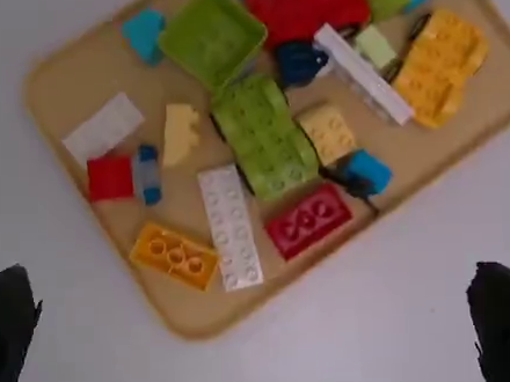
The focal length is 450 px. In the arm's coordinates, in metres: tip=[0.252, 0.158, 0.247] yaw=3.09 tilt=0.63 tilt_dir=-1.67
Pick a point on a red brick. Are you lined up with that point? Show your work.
Red brick: at (307, 220)
Where the gripper would land if lowered straight down: (242, 227)
Offset right in the picture ≈ 0.051 m
Offset up in the picture ≈ 0.006 m
Picture right, in the arm's axes = (cos(yaw), sin(yaw)) = (cos(3.09), sin(3.09)) = (-0.999, 0.052)
Picture up, in the arm's axes = (-sin(yaw), cos(yaw)) = (-0.052, -0.999)
Move = offset right × picture right + offset up × picture up = 0.051 × (-0.999, 0.052) + 0.006 × (-0.052, -0.999) = (-0.051, -0.003) m
New position = tip + move = (0.252, 0.158) + (-0.051, -0.003) = (0.201, 0.155) m
Distance to move = √((-0.051)² + (-0.003)²) = 0.051 m
Lined up (within 0.02 m)? 0.051 ≥ 0.02, so no
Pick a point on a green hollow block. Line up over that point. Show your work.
Green hollow block: at (213, 37)
Where the gripper would land if lowered straight down: (242, 227)
Offset right in the picture ≈ -0.024 m
Offset up in the picture ≈ 0.148 m
Picture right, in the arm's axes = (cos(yaw), sin(yaw)) = (cos(3.09), sin(3.09)) = (-0.999, 0.052)
Picture up, in the arm's axes = (-sin(yaw), cos(yaw)) = (-0.052, -0.999)
Move = offset right × picture right + offset up × picture up = -0.024 × (-0.999, 0.052) + 0.148 × (-0.052, -0.999) = (0.016, -0.149) m
New position = tip + move = (0.252, 0.158) + (0.016, -0.149) = (0.268, 0.009) m
Distance to move = √(0.016² + (-0.149)²) = 0.150 m
Lined up before moving (within 0.02 m)? 0.150 ≥ 0.02, so no
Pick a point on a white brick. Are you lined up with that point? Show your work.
White brick: at (231, 227)
Where the gripper would land if lowered straight down: (242, 227)
Offset right in the picture ≈ -0.009 m
Offset up in the picture ≈ 0.000 m
Picture right, in the arm's axes = (cos(yaw), sin(yaw)) = (cos(3.09), sin(3.09)) = (-0.999, 0.052)
Picture up, in the arm's axes = (-sin(yaw), cos(yaw)) = (-0.052, -0.999)
Move = offset right × picture right + offset up × picture up = -0.009 × (-0.999, 0.052) + 0.000 × (-0.052, -0.999) = (0.009, 0.000) m
New position = tip + move = (0.252, 0.158) + (0.009, 0.000) = (0.261, 0.158) m
Distance to move = √(0.009² + 0.000²) = 0.009 m
Lined up (within 0.02 m)? 0.009 < 0.02, so yes
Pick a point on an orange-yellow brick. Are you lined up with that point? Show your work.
Orange-yellow brick: at (174, 257)
Where the gripper would land if lowered straight down: (242, 227)
Offset right in the picture ≈ -0.053 m
Offset up in the picture ≈ -0.023 m
Picture right, in the arm's axes = (cos(yaw), sin(yaw)) = (cos(3.09), sin(3.09)) = (-0.999, 0.052)
Picture up, in the arm's axes = (-sin(yaw), cos(yaw)) = (-0.052, -0.999)
Move = offset right × picture right + offset up × picture up = -0.053 × (-0.999, 0.052) + (-0.023) × (-0.052, -0.999) = (0.054, 0.020) m
New position = tip + move = (0.252, 0.158) + (0.054, 0.020) = (0.306, 0.178) m
Distance to move = √(0.054² + 0.020²) = 0.058 m
Lined up (within 0.02 m)? 0.058 ≥ 0.02, so no
